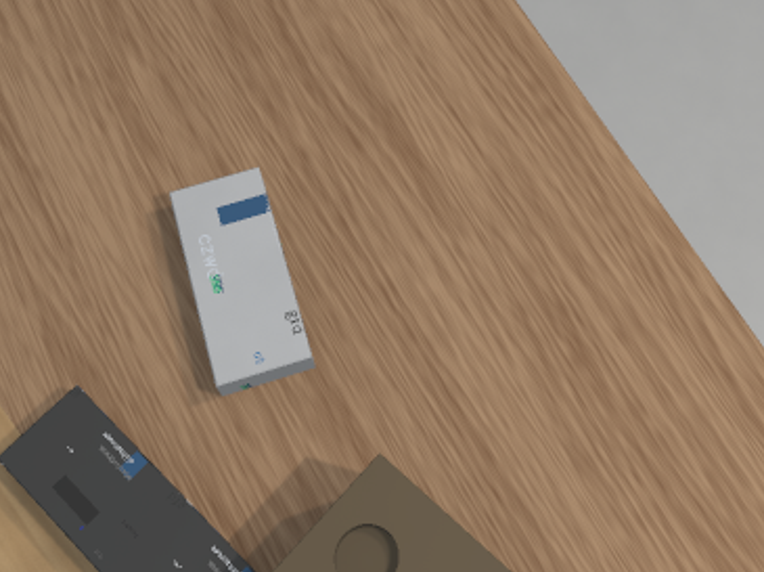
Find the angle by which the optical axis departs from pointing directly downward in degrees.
21 degrees

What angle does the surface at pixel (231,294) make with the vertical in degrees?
90 degrees

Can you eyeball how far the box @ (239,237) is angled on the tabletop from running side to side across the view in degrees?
74 degrees

